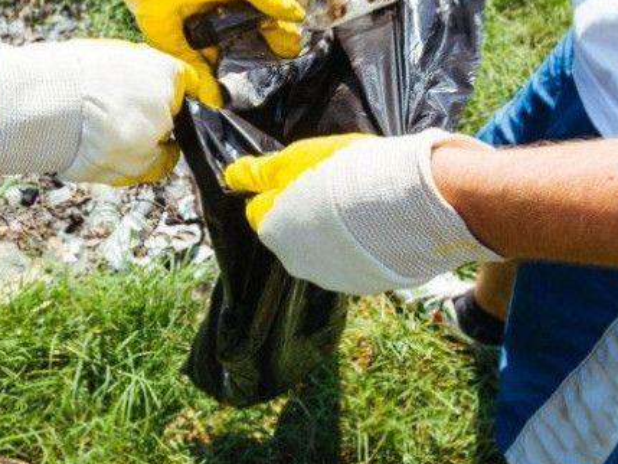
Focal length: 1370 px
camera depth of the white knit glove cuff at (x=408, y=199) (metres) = 0.97
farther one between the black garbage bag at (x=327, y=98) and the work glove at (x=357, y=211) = black garbage bag
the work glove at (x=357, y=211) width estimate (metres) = 0.12
